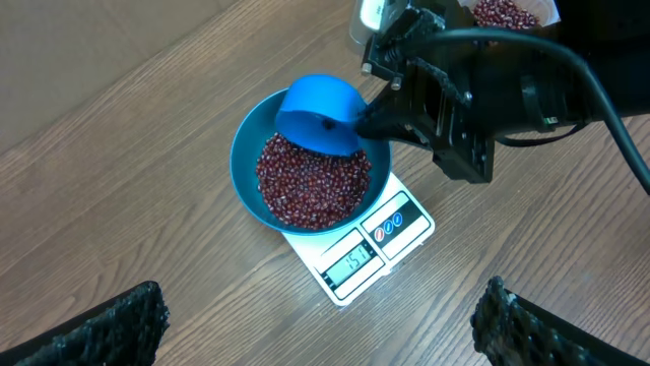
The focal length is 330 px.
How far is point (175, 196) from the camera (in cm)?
44.6
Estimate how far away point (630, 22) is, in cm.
13.1
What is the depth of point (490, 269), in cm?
38.9
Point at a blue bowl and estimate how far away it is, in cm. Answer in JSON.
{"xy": [256, 130], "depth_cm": 37.5}
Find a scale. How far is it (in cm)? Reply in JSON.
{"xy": [350, 255], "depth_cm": 38.8}
